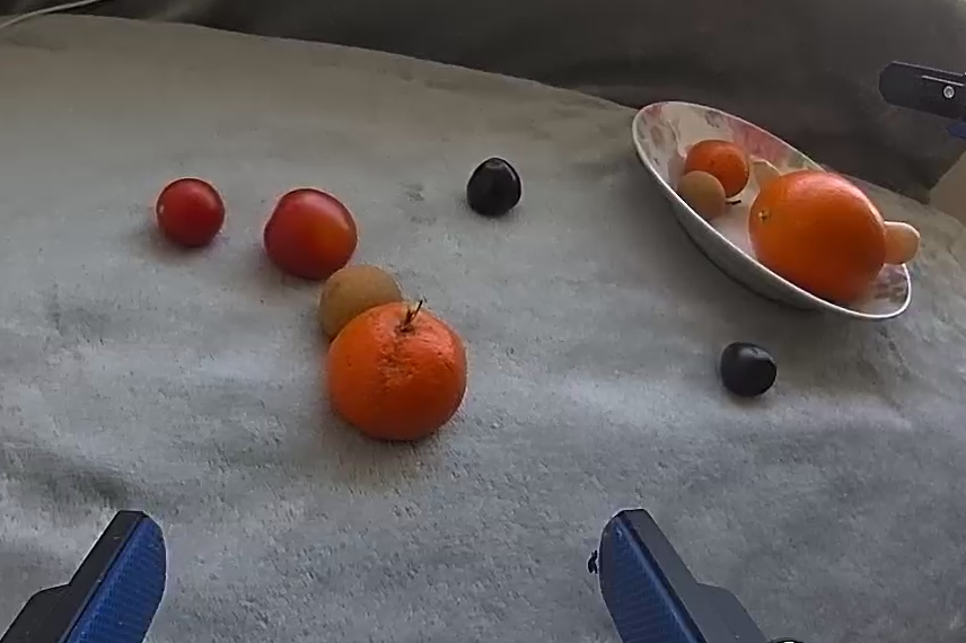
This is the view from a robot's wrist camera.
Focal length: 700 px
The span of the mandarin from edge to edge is 4.1 cm.
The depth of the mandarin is 18.9 cm.
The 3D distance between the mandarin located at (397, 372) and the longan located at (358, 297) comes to 4.1 cm.
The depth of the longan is 22.2 cm.
